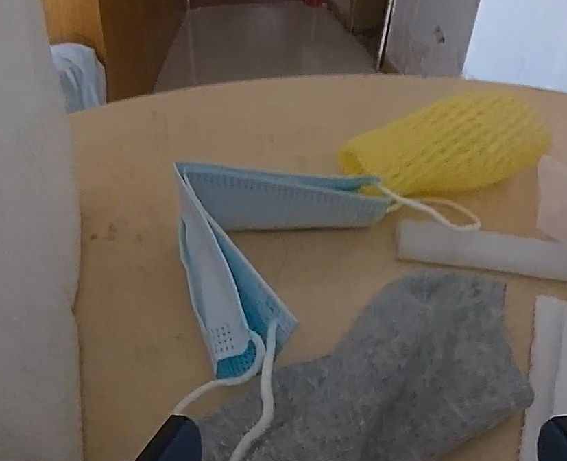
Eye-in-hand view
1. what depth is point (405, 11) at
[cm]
Close to 178.8 centimeters.
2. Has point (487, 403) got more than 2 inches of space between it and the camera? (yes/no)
Yes
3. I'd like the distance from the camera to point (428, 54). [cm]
Estimated at 163.8 centimeters.
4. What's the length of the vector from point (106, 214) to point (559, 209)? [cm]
26.1 centimeters or so.
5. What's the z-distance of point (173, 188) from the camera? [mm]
Depth: 232 millimeters.
